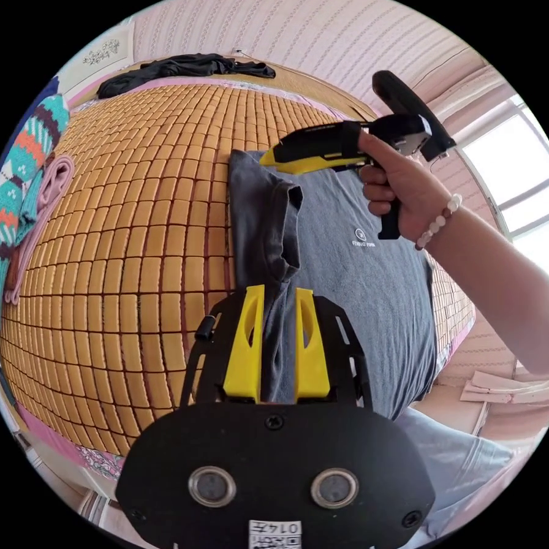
**Question:** Give me the range from the camera to the spot at [259, 262].
A. 1.14 m
B. 0.38 m
C. 0.22 m
D. 0.66 m
**Answer:** C

**Question:** I'm trying to figure out how much farther back the spot at [359, 325] is than the spot at [135, 229]. Any idea?
A. 0.08 m
B. 0.04 m
C. 0.15 m
**Answer:** A

**Question:** Depth difference? the spot at [173, 224] vs. the spot at [387, 212].
A. 0.08 m
B. 0.06 m
**Answer:** B

**Question:** Estimate the distance from the camera to the spot at [349, 223].
A. 0.05 m
B. 0.09 m
C. 0.33 m
D. 0.17 m
**Answer:** C

**Question:** Distance between the spot at [259, 262] and the spot at [387, 212] please
A. 0.28 m
B. 0.16 m
C. 0.05 m
D. 0.09 m
**Answer:** B

**Question:** How far is the spot at [299, 235] from where the picture was taken?
A. 0.27 m
B. 0.07 m
C. 0.11 m
D. 0.17 m
**Answer:** A

**Question:** If you stretched a string from the spot at [349, 223] straight to the spot at [359, 325], how long would it be?
A. 0.95 m
B. 0.44 m
C. 0.20 m
**Answer:** C

